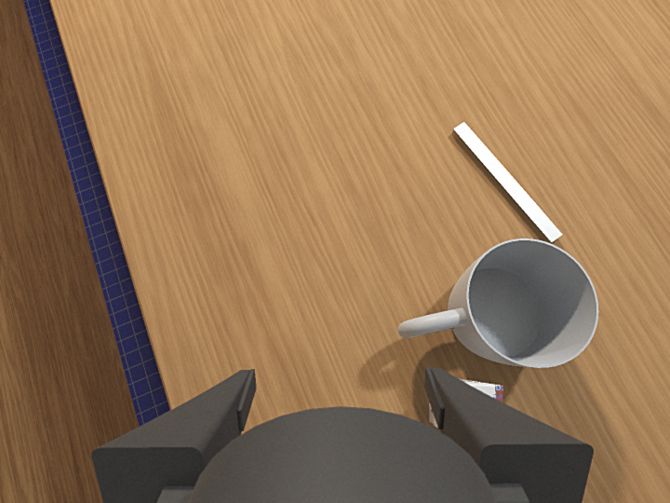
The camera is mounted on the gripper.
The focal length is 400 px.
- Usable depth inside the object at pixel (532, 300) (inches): 2.2
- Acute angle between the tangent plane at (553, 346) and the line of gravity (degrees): 4
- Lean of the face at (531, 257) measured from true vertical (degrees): 3
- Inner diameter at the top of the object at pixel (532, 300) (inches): 2.8
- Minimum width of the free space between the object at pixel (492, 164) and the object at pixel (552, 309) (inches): 1.3
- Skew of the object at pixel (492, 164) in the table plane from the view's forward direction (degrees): 29
